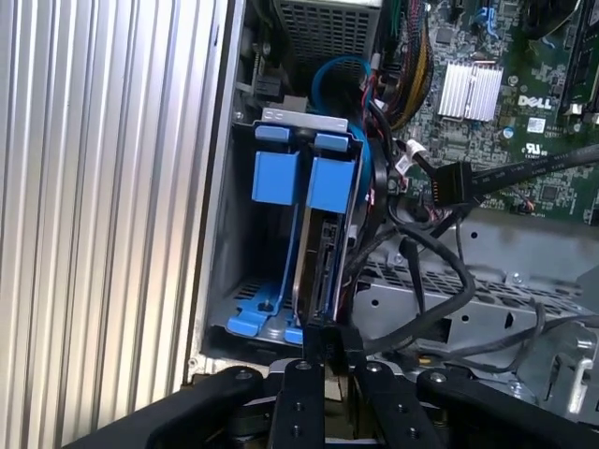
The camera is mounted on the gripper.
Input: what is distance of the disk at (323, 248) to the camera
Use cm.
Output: It's roughly 19.8cm from the lens.
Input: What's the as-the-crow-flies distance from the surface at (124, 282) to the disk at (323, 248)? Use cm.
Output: Roughly 25.9cm.
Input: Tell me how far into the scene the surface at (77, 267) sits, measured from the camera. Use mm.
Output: It's 373mm away.
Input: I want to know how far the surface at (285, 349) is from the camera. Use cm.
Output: Somewhere near 20.0cm.
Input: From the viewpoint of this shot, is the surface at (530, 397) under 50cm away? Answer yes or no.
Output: Yes
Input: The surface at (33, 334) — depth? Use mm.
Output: Around 388mm.
